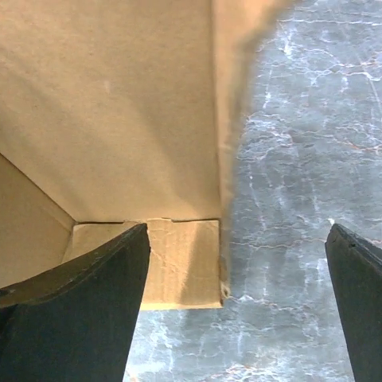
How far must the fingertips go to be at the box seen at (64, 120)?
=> 7.9 cm
